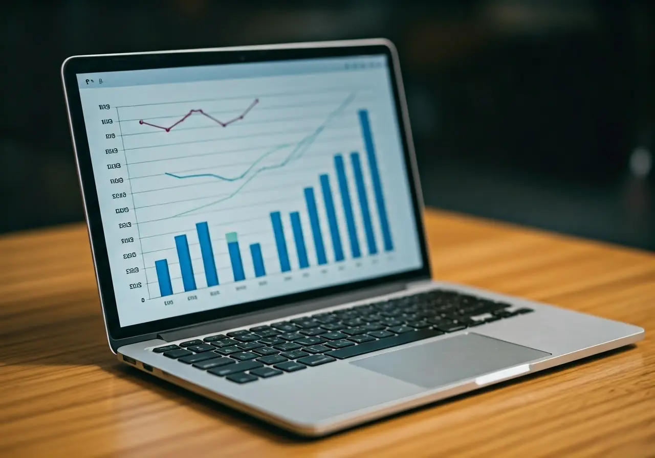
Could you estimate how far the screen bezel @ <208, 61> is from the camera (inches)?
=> Close to 32.6 in.
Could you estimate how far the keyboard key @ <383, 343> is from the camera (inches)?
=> Close to 29.5 in.
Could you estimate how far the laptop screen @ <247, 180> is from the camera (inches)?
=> Close to 32.8 in.
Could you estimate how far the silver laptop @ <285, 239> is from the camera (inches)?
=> Close to 33.2 in.
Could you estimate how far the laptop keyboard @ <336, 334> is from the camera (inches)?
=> Close to 30.1 in.
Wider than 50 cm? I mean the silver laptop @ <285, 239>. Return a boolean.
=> False
